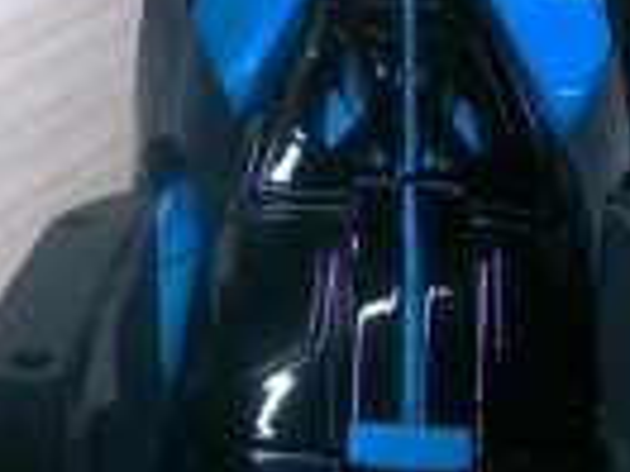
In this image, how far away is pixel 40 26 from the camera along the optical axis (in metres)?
0.162

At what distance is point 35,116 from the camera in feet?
0.502

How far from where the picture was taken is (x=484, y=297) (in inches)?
3.63

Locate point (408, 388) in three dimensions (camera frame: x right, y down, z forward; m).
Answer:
(0.008, 0.013, 0.088)

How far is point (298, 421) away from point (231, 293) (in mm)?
13

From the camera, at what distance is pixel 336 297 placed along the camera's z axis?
0.092m

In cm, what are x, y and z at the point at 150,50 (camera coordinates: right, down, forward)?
(-1.8, -2.1, 11.5)

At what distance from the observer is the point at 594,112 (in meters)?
0.107

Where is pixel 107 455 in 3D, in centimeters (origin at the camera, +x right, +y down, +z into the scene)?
(-1.5, 1.6, 7.6)

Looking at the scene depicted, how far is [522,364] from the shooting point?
9.1 centimetres

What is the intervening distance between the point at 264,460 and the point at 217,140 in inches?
1.29

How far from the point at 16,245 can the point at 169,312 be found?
0.053 meters

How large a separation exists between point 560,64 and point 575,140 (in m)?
0.011

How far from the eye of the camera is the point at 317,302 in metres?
0.092

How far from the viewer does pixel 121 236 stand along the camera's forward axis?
88 mm

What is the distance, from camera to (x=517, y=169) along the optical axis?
0.099m

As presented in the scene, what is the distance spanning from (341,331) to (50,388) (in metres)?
0.029

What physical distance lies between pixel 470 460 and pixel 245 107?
1.63 inches
